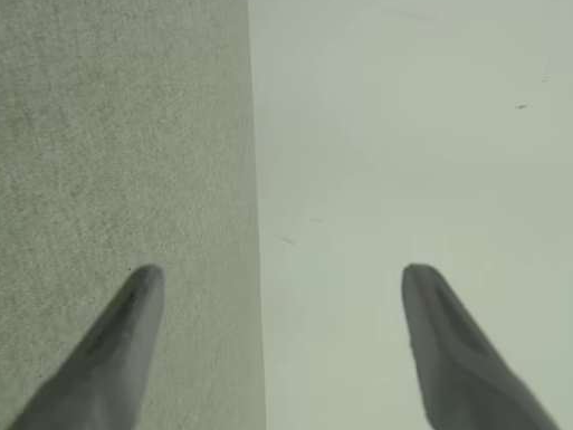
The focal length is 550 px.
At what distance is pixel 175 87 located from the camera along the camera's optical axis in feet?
0.90

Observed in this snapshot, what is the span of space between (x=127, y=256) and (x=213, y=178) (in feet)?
0.44

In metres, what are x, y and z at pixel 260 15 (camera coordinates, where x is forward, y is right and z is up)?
(0.594, -0.027, 0.212)

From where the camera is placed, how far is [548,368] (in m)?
0.69

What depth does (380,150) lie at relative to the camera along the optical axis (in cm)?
63.2

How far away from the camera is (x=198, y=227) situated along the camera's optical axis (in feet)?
1.02

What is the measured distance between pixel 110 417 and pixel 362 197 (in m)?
0.59

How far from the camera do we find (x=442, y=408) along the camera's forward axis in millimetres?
85

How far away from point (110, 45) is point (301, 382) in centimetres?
64.9

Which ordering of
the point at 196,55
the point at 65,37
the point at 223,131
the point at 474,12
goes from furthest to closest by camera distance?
the point at 474,12, the point at 223,131, the point at 196,55, the point at 65,37

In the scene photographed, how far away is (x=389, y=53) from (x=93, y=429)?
574mm

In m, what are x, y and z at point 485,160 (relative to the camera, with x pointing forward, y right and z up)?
(0.618, 0.224, 0.061)

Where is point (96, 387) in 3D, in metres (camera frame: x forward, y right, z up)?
(0.076, -0.028, -0.025)

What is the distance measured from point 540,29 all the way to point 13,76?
55.1 centimetres

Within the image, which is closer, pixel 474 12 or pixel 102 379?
pixel 102 379

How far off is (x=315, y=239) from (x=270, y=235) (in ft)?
0.19

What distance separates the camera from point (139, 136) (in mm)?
230

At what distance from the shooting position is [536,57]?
1.889 feet

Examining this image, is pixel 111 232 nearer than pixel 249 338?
Yes

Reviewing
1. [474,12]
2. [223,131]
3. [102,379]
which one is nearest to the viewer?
[102,379]

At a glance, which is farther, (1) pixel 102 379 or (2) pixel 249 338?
(2) pixel 249 338

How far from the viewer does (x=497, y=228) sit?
643mm

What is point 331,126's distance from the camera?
2.067ft
